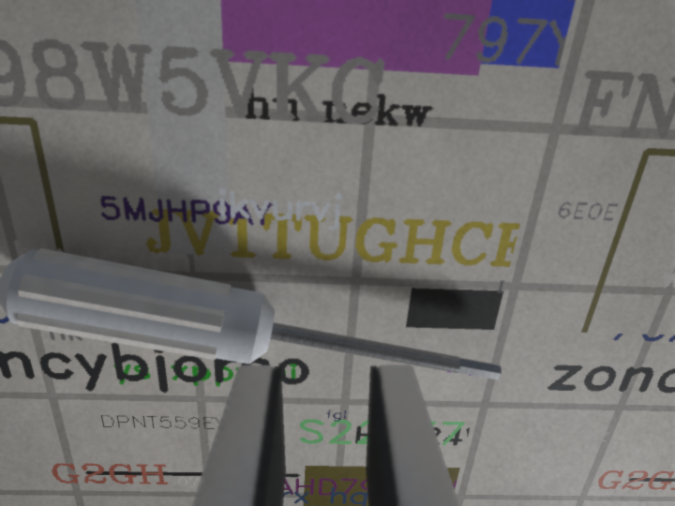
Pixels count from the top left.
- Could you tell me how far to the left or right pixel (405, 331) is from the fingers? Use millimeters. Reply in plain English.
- Something like 18 millimetres to the right.
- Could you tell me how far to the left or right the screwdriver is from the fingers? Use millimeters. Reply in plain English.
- Something like 29 millimetres to the left.
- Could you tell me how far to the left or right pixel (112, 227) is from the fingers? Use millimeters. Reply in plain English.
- Something like 44 millimetres to the left.
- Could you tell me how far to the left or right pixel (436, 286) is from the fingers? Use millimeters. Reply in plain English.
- Something like 25 millimetres to the right.
